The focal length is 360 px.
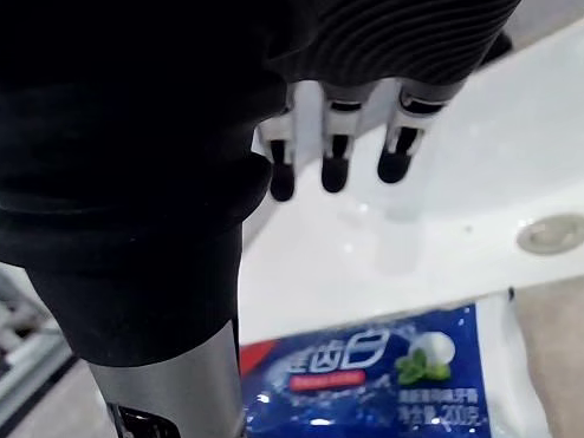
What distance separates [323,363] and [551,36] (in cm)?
33.3

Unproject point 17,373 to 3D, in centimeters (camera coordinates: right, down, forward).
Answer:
(-58.2, 32.9, 76.7)

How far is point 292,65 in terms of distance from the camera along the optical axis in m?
0.078

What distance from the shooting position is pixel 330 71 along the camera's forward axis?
0.083 metres

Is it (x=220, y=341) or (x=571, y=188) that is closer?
(x=220, y=341)

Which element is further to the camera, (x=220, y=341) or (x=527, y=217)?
(x=527, y=217)

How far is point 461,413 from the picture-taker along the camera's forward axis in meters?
0.158

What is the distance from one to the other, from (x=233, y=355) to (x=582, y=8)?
1.510 feet

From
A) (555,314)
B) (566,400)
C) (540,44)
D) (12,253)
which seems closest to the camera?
(12,253)

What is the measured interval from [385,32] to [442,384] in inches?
6.56

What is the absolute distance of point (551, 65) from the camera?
303 millimetres

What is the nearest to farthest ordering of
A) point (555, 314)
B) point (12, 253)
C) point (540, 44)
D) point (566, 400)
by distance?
1. point (12, 253)
2. point (566, 400)
3. point (555, 314)
4. point (540, 44)

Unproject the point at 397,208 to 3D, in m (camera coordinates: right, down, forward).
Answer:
(0.124, -0.012, 0.409)

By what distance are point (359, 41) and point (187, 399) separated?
7.9 centimetres

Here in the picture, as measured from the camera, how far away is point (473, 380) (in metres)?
0.168

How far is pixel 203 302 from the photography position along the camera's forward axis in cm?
6.2

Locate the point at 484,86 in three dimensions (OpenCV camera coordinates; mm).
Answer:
(183, -126, 333)

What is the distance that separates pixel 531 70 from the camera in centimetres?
31.2

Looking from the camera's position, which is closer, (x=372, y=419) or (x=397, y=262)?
(x=372, y=419)

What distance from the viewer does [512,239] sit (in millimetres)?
322

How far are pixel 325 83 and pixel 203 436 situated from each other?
0.089 meters

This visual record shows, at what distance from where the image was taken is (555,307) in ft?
0.663

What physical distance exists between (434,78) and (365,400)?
0.166 meters
